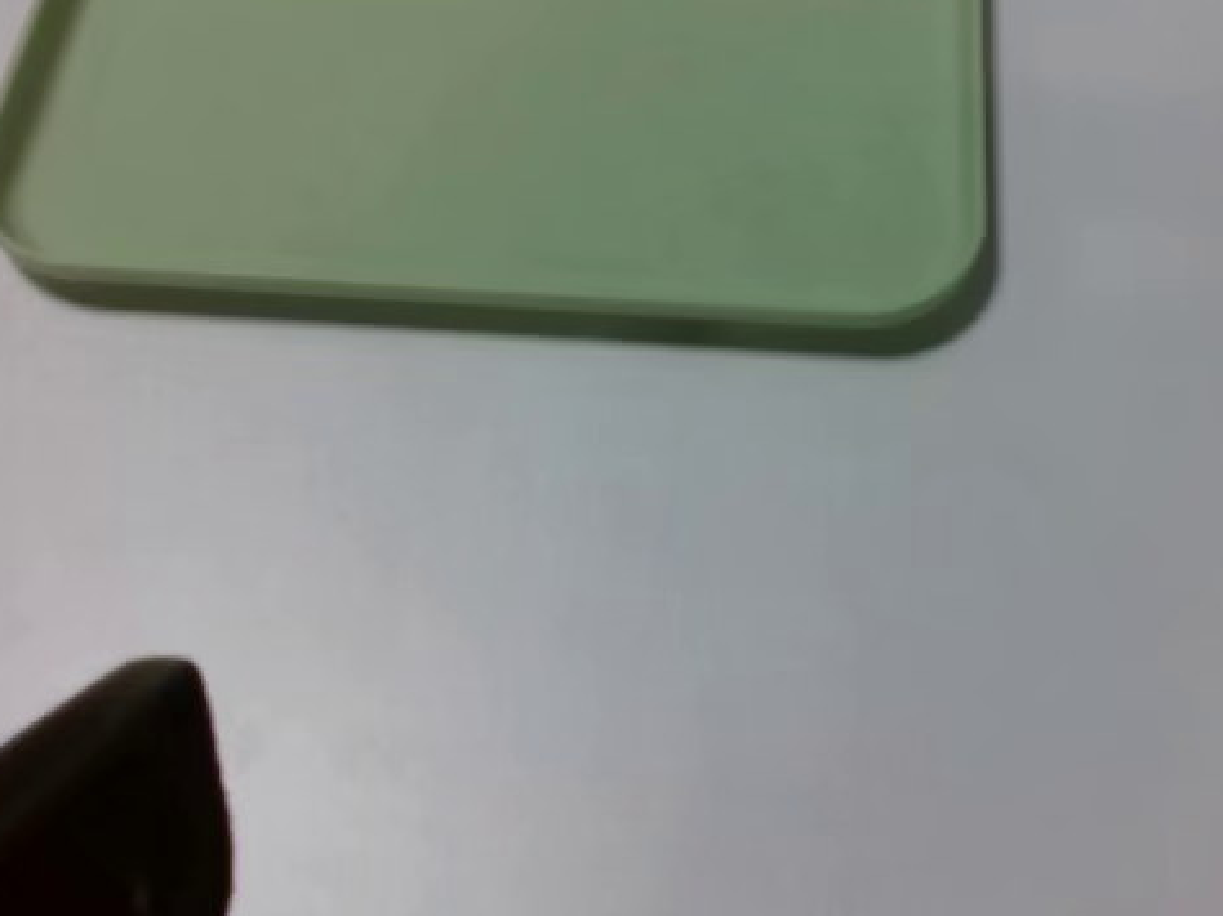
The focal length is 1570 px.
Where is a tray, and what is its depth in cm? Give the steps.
Position in the image: (507, 29)
Opposite edges: (21, 49), (986, 49)
Apparent size = 986 − 21 = 965 px
True size ≈ 26.5 cm
Depth = focal length × true size ÷ apparent size = 1570 × 26.5 ÷ 965 = 43.1 cm
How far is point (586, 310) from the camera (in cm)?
39.8
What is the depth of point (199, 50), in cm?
44.0
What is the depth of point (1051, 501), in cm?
38.5
